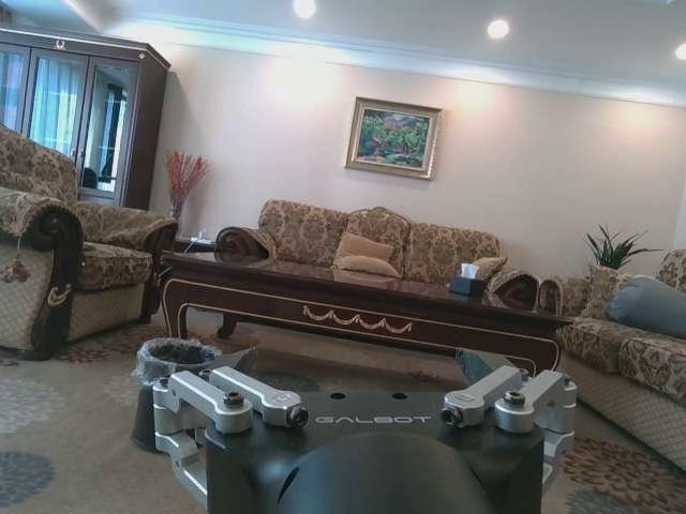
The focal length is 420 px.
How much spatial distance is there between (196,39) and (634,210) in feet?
14.307

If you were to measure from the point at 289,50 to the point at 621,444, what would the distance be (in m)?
3.882

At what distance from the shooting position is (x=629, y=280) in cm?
222.3

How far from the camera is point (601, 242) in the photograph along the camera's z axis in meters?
3.732

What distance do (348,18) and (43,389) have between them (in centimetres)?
344.8

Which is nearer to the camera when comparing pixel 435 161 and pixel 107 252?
pixel 107 252

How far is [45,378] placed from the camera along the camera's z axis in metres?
1.574

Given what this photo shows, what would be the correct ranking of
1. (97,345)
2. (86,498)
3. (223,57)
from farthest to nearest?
(223,57), (97,345), (86,498)

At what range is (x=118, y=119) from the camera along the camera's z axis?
371.1 cm

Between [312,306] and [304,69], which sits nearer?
[312,306]

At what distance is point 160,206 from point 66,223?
238.6cm

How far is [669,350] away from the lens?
1.618 metres

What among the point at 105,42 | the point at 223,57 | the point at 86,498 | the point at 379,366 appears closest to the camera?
the point at 86,498

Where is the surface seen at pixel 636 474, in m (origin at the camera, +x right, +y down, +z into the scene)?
(1.092, 0.788, 1.521)

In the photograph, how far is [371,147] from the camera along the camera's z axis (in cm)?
389.0

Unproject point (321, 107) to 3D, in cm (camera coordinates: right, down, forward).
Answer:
(-15.6, -142.9, 392.0)

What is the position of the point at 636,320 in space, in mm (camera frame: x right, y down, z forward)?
(1539, 314, 2142)

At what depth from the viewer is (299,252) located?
358.9 centimetres

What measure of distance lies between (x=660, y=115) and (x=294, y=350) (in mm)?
3849

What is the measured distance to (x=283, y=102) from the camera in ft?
12.936

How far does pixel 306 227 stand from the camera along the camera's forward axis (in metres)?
3.627

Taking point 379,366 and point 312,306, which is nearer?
point 312,306

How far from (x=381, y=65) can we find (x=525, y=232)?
6.686 feet
